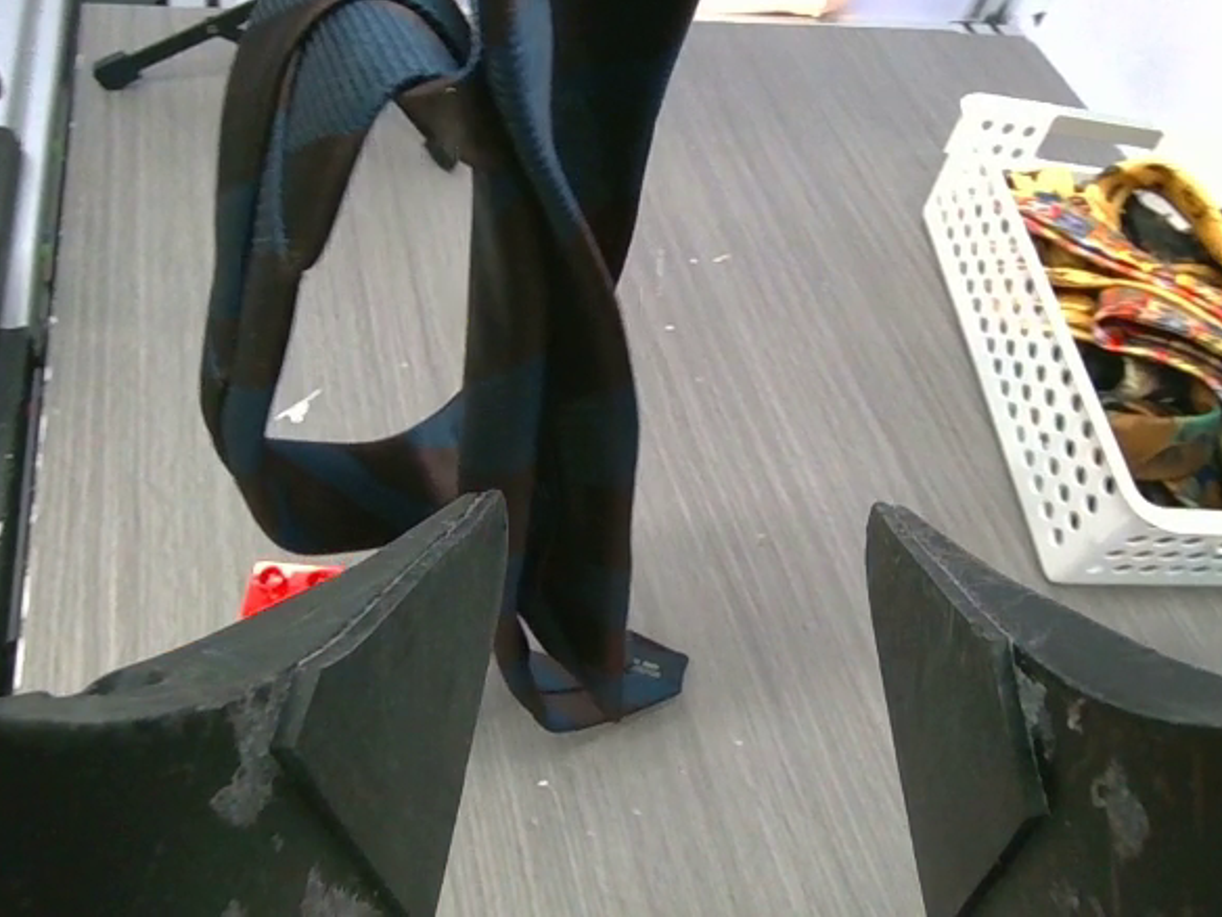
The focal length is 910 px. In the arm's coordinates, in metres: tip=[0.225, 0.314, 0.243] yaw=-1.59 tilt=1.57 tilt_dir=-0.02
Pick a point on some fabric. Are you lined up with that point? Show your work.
Fabric: pixel (1212, 298)
Going straight down, the gripper lands at: (535, 860)
Error right in the image ≈ 0.324 m
Error up in the image ≈ 0.276 m
Image right, in the arm's axes = (cos(yaw), sin(yaw)) = (cos(-1.59), sin(-1.59)) = (-0.019, -1.000)
Image up, in the arm's axes = (-sin(yaw), cos(yaw)) = (1.000, -0.019)
Move = error right × image right + error up × image up = 0.324 × (-0.019, -1.000) + 0.276 × (1.000, -0.019) = (0.270, -0.329) m
New position = tip + move = (0.225, 0.314) + (0.270, -0.329) = (0.495, -0.015) m
Distance to move = √(0.270² + (-0.329)²) = 0.426 m
Lined up (within 0.02 m)? 0.426 ≥ 0.02, so no
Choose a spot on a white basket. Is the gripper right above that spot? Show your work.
White basket: pixel (1114, 541)
Going straight down, the gripper lands at: (535, 860)
Error right in the image ≈ 0.234 m
Error up in the image ≈ 0.129 m
Image right, in the arm's axes = (cos(yaw), sin(yaw)) = (cos(-1.59), sin(-1.59)) = (-0.019, -1.000)
Image up, in the arm's axes = (-sin(yaw), cos(yaw)) = (1.000, -0.019)
Move = error right × image right + error up × image up = 0.234 × (-0.019, -1.000) + 0.129 × (1.000, -0.019) = (0.125, -0.236) m
New position = tip + move = (0.225, 0.314) + (0.125, -0.236) = (0.350, 0.078) m
Distance to move = √(0.125² + (-0.236)²) = 0.267 m
Lined up (within 0.02 m)? 0.267 ≥ 0.02, so no
